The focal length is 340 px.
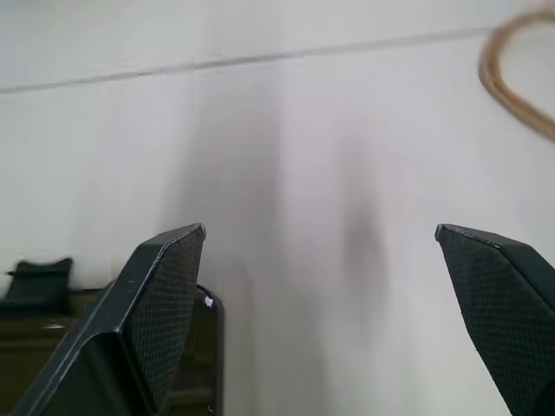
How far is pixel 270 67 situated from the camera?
20.6cm

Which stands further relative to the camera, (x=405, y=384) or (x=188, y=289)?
(x=405, y=384)

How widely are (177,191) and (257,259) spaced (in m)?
0.058

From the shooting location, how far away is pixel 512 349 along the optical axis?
6.8 cm

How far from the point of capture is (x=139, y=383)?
0.198 feet

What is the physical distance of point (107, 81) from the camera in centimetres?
22.0

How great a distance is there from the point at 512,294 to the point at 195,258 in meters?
0.075

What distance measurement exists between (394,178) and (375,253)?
0.040 meters

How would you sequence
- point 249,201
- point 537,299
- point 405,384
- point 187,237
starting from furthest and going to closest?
point 249,201 > point 405,384 > point 187,237 > point 537,299

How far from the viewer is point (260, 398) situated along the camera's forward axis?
0.134m

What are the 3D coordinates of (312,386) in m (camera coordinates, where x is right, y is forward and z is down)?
(0.014, 0.134, 0.070)

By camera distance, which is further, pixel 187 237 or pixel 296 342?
pixel 296 342

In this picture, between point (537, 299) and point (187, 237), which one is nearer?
point (537, 299)

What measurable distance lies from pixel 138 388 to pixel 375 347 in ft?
0.328

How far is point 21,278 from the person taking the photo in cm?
16.9

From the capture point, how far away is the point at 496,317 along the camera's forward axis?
0.073 m

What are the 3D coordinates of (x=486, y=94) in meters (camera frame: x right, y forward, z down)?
(0.111, 0.180, -0.060)

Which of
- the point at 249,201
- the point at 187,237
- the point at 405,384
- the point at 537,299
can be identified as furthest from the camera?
the point at 249,201

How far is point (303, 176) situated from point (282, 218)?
2.5 centimetres

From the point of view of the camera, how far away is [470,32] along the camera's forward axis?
0.196m

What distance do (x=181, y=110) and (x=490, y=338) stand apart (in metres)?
0.185

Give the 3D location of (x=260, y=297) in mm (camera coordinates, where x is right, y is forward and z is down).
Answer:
(-7, 150, 39)

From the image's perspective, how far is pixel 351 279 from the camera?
0.486ft
